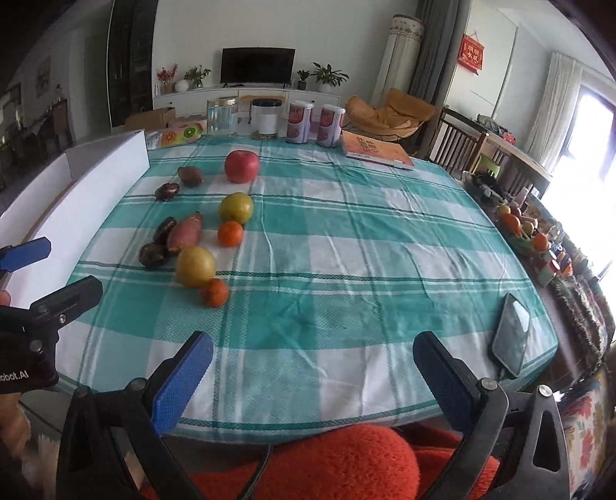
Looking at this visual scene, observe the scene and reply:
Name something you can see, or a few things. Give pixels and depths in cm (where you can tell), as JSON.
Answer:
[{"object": "red apple", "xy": [241, 165], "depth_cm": 38.9}, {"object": "phone", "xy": [511, 334]}, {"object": "fruit bowl", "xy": [516, 227]}]

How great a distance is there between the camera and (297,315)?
0.256m

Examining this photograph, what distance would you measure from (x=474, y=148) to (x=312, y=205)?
2.117 meters

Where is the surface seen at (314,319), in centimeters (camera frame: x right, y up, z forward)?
(0.3, -6.0, 25.6)

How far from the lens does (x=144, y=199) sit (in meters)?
0.355

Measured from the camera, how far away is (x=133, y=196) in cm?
35.6

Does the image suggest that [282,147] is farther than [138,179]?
Yes

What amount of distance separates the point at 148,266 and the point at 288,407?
23.4 centimetres

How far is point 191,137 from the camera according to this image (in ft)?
1.713

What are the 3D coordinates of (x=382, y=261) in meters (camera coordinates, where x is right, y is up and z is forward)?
(0.103, 0.005, 0.336)

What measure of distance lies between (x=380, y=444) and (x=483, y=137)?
212.6 centimetres

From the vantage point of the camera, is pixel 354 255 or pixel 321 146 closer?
pixel 354 255

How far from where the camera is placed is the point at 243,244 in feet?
1.034

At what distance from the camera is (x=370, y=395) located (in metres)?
0.204

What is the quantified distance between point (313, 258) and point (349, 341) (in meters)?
0.122

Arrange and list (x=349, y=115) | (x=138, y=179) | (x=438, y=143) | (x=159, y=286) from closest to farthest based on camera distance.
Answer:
(x=159, y=286) → (x=138, y=179) → (x=349, y=115) → (x=438, y=143)

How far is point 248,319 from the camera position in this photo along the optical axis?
0.795ft

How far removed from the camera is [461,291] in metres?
0.319
